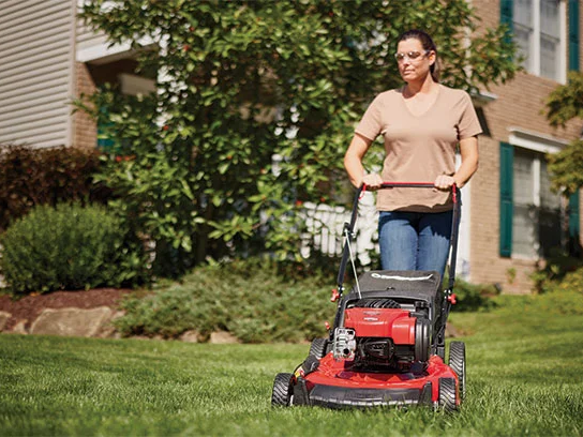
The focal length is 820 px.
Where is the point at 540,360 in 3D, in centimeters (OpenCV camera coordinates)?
(211, 120, 690)

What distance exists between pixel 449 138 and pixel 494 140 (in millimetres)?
9745

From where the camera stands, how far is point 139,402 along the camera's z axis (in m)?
3.70

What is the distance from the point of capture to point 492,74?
9356 millimetres

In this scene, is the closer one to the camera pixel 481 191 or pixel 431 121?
pixel 431 121

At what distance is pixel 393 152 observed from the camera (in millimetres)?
4451

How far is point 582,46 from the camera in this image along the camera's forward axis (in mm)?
15817

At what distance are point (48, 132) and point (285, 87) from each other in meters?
5.59

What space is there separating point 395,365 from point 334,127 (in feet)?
17.1

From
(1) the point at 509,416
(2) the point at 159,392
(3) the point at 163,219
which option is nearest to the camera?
(1) the point at 509,416

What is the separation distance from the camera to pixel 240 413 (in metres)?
3.36

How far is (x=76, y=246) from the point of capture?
9.29 metres

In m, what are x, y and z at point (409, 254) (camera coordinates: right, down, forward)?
(0.64, 0.19, 4.42)

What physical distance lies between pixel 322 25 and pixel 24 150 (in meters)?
4.50

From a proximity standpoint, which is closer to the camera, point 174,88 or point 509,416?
point 509,416

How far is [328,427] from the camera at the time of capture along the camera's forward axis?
298 centimetres

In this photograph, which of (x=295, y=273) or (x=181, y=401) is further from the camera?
(x=295, y=273)

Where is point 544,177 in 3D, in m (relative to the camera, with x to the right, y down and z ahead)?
(4.65, -0.76, 14.94)

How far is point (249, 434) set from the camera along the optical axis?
2.79m

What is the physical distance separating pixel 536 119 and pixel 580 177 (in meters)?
3.01

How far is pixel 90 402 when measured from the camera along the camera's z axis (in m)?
3.64

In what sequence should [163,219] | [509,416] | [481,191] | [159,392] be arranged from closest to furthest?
[509,416] < [159,392] < [163,219] < [481,191]

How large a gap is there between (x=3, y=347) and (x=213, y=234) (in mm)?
2666
